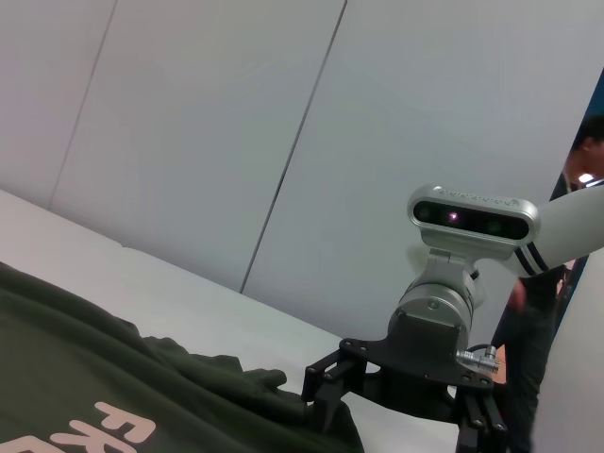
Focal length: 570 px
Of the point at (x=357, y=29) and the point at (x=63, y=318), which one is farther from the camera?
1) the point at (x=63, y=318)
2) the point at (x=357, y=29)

2

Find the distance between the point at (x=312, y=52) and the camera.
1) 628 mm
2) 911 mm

2

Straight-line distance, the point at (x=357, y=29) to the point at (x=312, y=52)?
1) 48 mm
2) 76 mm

2

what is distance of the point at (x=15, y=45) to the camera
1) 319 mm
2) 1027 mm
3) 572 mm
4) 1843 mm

2

